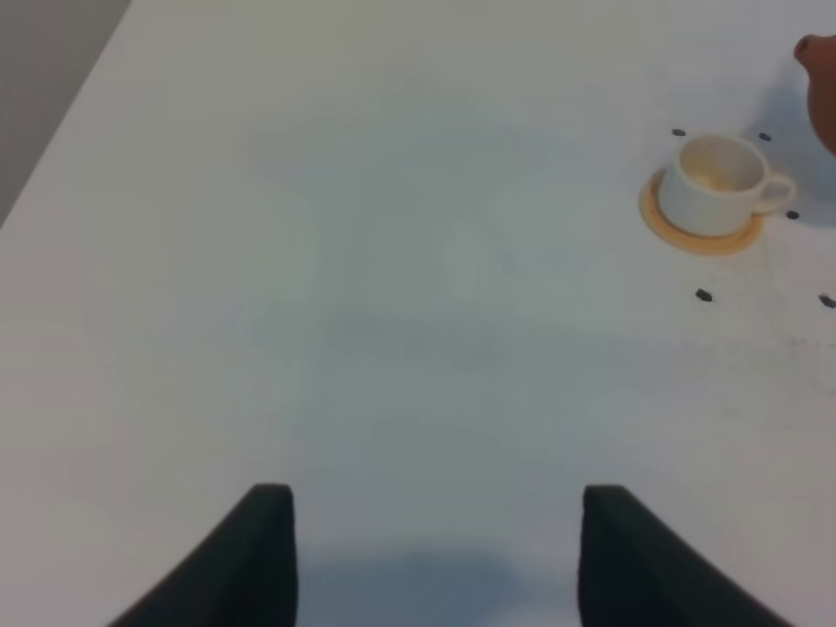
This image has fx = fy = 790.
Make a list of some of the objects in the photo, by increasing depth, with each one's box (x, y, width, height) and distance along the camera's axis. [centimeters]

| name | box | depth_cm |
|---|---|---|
| round wooden coaster | [640, 170, 124, 85] | 44.6 |
| white cup | [658, 135, 139, 101] | 45.4 |

